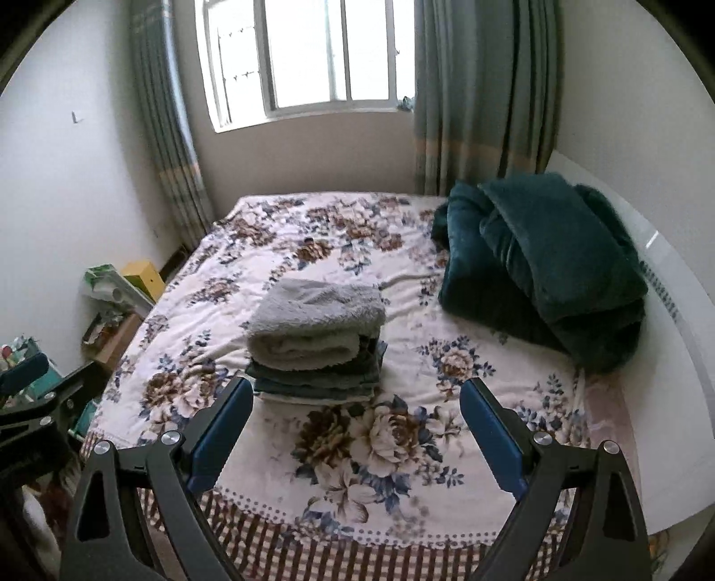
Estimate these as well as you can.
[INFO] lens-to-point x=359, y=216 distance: 1.45 m
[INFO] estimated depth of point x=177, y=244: 2.18 m
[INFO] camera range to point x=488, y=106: 1.27 m
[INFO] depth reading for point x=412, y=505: 0.52 m
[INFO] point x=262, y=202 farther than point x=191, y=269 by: 0.45 m
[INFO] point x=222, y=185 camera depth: 1.94 m
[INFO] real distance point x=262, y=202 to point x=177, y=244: 1.20 m
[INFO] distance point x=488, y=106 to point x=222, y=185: 2.09 m
